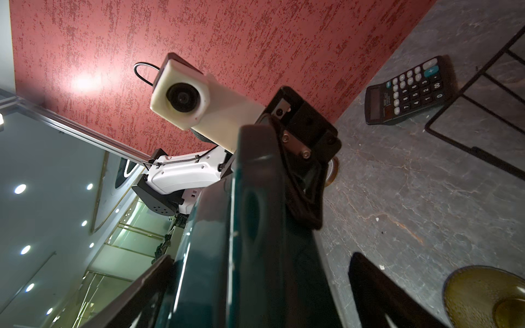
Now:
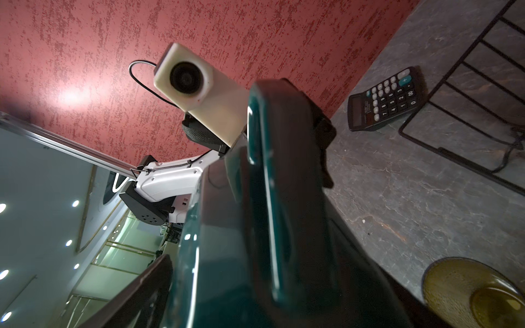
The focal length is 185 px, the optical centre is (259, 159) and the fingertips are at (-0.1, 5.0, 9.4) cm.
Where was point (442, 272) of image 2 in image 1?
[466, 280]
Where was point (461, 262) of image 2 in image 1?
[488, 271]
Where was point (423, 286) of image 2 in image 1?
[445, 294]
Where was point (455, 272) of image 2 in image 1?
[479, 281]
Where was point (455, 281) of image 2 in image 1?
[479, 290]
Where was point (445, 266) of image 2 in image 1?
[469, 274]
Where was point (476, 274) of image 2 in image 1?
[502, 284]
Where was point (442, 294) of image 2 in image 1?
[464, 302]
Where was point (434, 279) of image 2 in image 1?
[457, 287]
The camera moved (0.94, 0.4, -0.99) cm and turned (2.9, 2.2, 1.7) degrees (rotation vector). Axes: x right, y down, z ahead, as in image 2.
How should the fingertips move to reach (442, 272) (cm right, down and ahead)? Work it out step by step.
Match in image 1: (466, 280)
Lens distortion: small
With the camera's turn undone = (466, 280) rotated by (-2.9, -2.2, -1.7) degrees = (461, 282)
Shift in x = 461 - 442 = 19 px
Pixels from centre = 461 - 259 = 202 px
Depth = (focal length * move right - pixels from centre * move ahead) / shift = (185 * 0.94 - 202 * (-0.99)) / 19 = (173.9 - (-199.98)) / 19 = 373.88 / 19 = 19.7 cm
Right of the camera ~ 19.6 cm
Down from the camera ~ 11.4 cm
Offset = (right, down, depth) - fingertips = (19.6, 11.4, 19.7) - (-0.1, 5.0, 9.4) = (19.7, 6.4, 10.3) cm
If I closed now, would that point be between the fingertips? no
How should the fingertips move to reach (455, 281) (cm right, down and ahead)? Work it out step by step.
Match in image 1: (479, 290)
Lens distortion: small
With the camera's turn undone = (479, 290) rotated by (-2.9, -2.2, -1.7) degrees = (474, 292)
Shift in x = 474 - 455 = 19 px
Pixels from centre = 474 - 259 = 215 px
Depth = (focal length * move right - pixels from centre * move ahead) / shift = (185 * 0.94 - 215 * (-0.99)) / 19 = (173.9 - (-212.85)) / 19 = 386.75 / 19 = 20.4 cm
Right of the camera ~ 21.7 cm
Down from the camera ~ 12.8 cm
Offset = (right, down, depth) - fingertips = (21.7, 12.8, 20.4) - (-0.1, 5.0, 9.4) = (21.8, 7.8, 11.0) cm
If I closed now, would that point be between the fingertips? no
